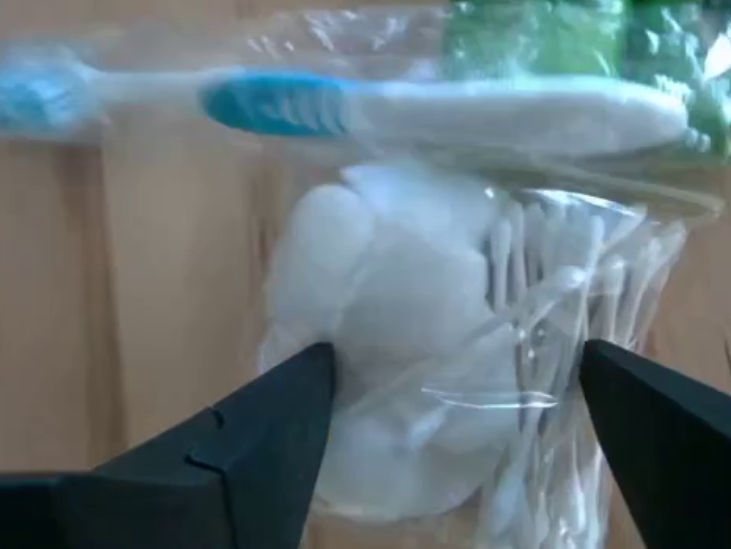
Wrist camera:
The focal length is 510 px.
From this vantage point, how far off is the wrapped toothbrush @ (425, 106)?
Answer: That's 0.088 m.
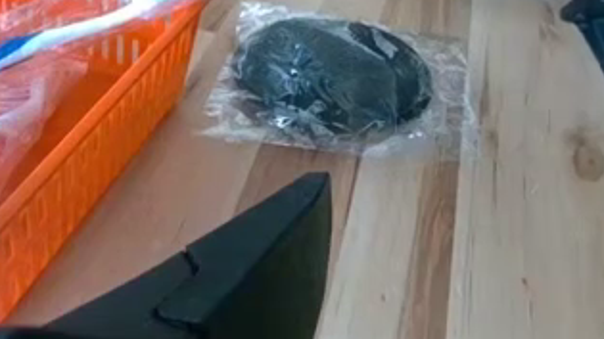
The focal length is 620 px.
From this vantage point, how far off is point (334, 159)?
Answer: That's 0.278 m.
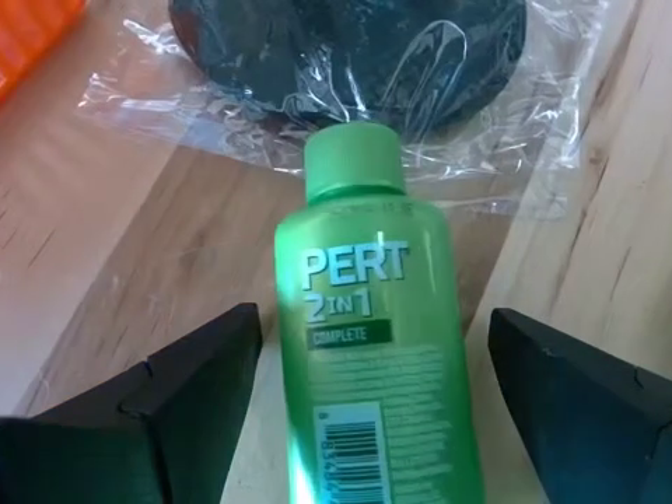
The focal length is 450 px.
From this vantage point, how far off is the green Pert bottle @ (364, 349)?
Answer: That's 0.085 m.
